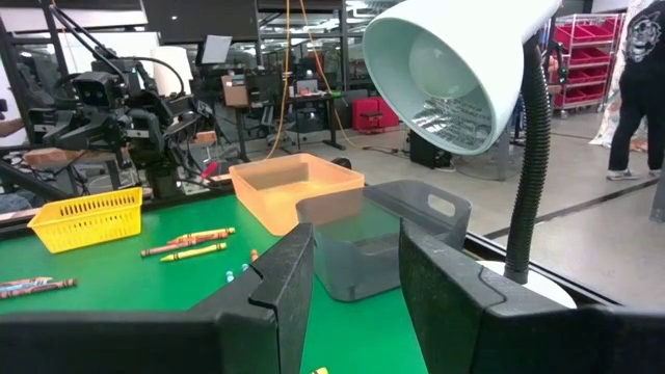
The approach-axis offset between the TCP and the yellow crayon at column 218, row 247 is 13.3 inches.
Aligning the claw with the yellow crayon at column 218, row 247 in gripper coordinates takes 6.9 inches to the left and 8.2 inches down.
